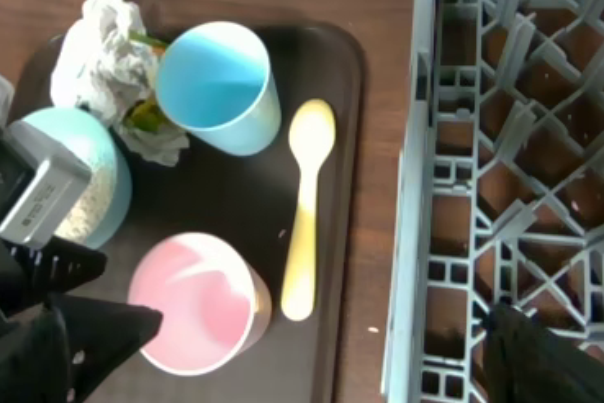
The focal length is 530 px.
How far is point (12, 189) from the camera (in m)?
0.207
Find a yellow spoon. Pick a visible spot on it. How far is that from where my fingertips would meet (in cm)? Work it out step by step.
Where the fingertips would meet: pixel (263, 356), depth ≈ 9.5 cm
Yellow spoon: pixel (311, 131), depth ≈ 39.2 cm
Ahead = object depth - fingertip depth = 39.2 - 9.5 = 29.7 cm
Right of the fingertips ≈ 3.5 cm
Down from the fingertips ≈ -5.6 cm
Straight-line distance = sqrt(ahead^2 + right^2 + down^2) = sqrt(29.7^2 + 3.5^2 + (-5.6)^2) = 30.4 cm
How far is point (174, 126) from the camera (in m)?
0.408
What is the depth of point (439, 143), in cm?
36.3
